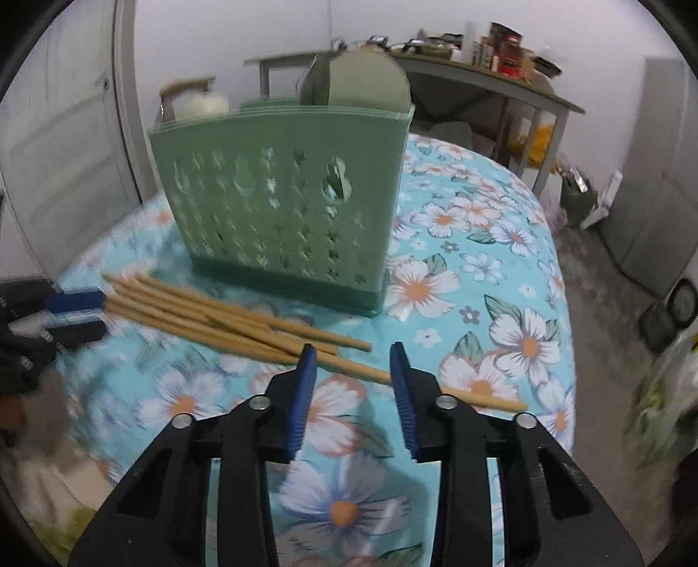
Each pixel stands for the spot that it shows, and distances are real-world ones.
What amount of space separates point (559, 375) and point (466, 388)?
8.7 cm

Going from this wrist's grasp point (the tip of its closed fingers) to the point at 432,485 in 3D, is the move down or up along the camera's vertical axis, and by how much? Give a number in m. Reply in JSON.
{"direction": "down", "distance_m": 0.072}

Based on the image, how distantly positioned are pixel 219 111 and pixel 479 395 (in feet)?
0.966

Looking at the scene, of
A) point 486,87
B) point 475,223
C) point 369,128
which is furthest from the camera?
point 486,87

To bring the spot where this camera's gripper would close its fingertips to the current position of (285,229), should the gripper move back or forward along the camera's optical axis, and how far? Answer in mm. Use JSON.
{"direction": "forward", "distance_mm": 34}

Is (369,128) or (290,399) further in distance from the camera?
(369,128)

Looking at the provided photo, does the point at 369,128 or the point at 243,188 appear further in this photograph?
the point at 243,188

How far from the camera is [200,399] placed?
5.43 inches

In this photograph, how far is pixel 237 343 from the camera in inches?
6.36

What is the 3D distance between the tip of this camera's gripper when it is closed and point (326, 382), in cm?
4.0

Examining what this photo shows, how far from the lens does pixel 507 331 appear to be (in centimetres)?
18.5

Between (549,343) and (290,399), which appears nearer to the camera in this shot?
(290,399)

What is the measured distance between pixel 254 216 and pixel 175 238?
166 millimetres

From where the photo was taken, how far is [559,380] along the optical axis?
15.4cm

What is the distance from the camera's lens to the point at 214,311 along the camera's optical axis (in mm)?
179

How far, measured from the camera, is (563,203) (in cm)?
124.0

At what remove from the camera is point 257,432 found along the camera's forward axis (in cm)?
6.7

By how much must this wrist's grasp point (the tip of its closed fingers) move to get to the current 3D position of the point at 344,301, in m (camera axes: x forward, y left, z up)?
(0.067, 0.010, 0.026)

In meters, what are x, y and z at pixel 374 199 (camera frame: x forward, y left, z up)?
(0.134, -0.009, 0.045)

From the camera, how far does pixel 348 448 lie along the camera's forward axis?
12.8cm

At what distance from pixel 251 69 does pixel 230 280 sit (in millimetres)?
1718

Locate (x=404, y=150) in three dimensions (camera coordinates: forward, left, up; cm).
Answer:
(11.3, -2.2, 6.4)

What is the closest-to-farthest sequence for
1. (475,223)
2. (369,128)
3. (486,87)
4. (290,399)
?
(290,399)
(369,128)
(475,223)
(486,87)

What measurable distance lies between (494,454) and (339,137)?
14.2 cm

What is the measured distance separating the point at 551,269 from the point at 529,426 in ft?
0.833

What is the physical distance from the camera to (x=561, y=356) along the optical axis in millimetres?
168

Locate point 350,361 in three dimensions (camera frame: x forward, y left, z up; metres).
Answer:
(0.162, 0.004, -0.047)
